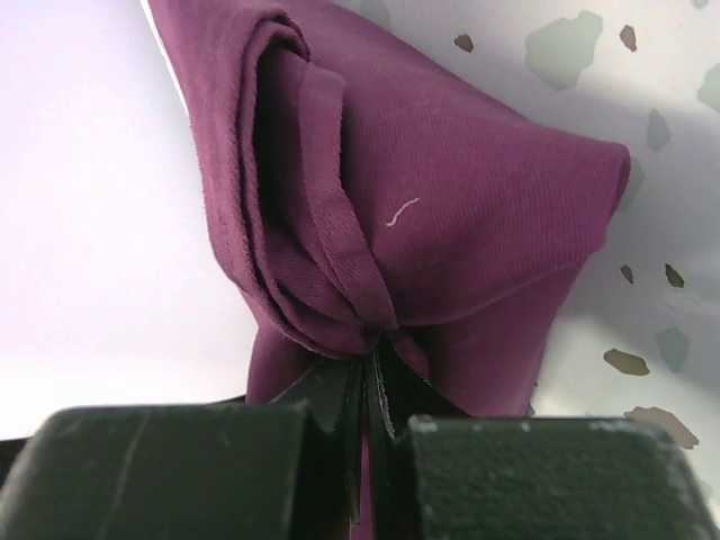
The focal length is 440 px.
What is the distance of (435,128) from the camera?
8.9 centimetres

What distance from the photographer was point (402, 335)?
0.114 meters

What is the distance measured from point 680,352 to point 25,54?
755 millimetres

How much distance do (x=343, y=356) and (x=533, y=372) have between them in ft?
0.255

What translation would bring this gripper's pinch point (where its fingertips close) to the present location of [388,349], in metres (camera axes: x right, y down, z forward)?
(0.006, 0.001, -0.036)

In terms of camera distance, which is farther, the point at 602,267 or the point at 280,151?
the point at 602,267

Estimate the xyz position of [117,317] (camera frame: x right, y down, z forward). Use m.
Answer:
(-0.406, 0.066, 0.709)

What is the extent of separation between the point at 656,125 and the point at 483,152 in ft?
0.133

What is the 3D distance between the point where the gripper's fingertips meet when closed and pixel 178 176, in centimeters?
64.0

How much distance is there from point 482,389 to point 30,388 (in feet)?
2.623

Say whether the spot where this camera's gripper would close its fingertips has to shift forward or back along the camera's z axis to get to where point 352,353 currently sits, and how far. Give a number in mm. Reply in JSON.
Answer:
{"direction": "back", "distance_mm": 43}

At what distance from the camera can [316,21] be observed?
0.432ft

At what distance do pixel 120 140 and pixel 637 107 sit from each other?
0.706 m

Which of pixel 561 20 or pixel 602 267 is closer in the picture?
pixel 561 20

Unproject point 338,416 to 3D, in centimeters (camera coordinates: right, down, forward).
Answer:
(-0.5, 2.3, 7.3)

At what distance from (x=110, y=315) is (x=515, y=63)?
751 millimetres

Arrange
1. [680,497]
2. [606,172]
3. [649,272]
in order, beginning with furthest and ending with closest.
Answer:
[649,272] → [606,172] → [680,497]

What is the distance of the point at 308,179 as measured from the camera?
8.8cm

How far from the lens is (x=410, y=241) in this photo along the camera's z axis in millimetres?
88

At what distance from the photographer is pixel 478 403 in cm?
13.3

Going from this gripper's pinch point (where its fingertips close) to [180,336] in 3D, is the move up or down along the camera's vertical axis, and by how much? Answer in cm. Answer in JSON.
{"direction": "down", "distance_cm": 8.7}

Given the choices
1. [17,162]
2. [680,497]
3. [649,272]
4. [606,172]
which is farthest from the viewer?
[17,162]

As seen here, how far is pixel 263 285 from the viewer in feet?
0.296

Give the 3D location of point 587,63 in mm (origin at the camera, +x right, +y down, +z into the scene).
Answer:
(50, -49, 100)

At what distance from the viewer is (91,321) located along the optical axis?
69.3 centimetres

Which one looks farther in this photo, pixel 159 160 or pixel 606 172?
pixel 159 160

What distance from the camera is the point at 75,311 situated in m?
0.678
